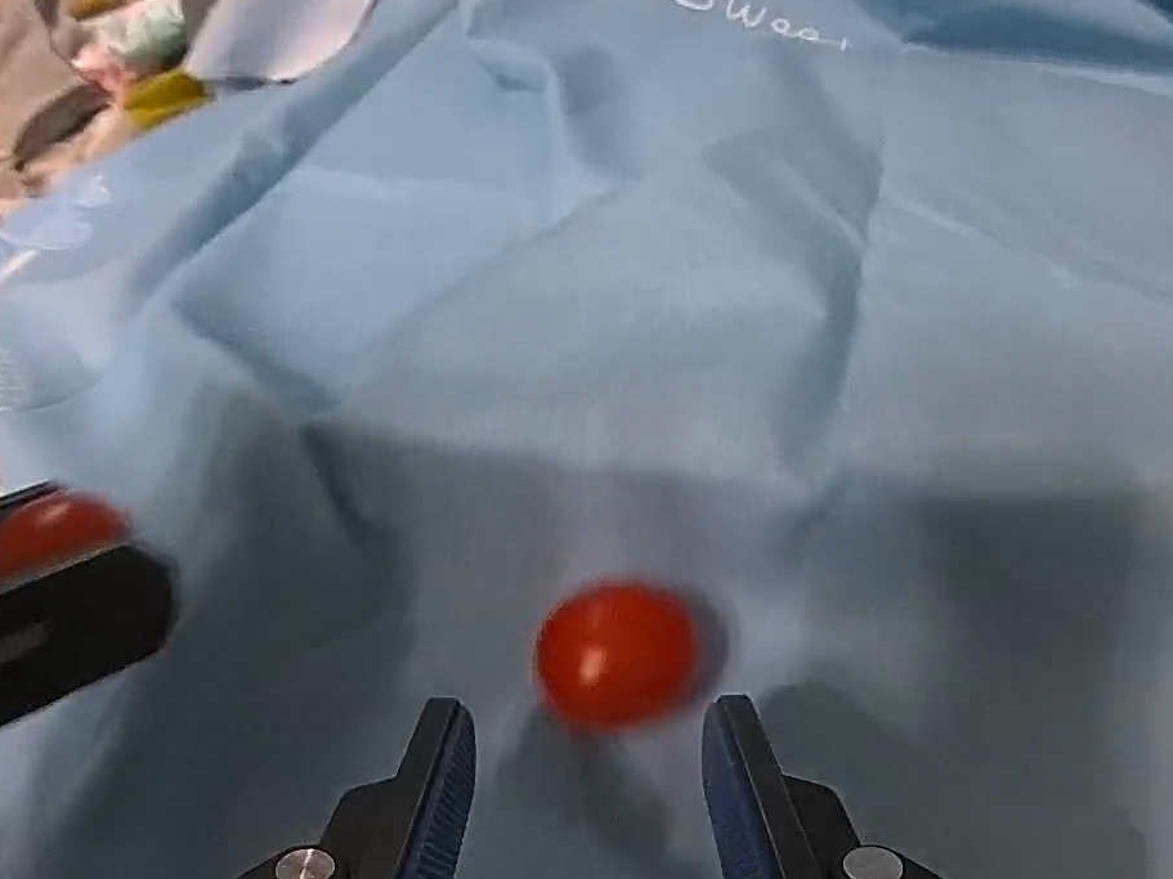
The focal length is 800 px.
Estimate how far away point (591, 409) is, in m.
0.148
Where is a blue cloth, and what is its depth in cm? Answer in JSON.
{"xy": [1116, 442], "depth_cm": 12.0}
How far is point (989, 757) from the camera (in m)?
0.121
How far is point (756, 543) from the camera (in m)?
0.136
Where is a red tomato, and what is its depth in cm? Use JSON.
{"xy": [616, 656], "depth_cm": 12.9}
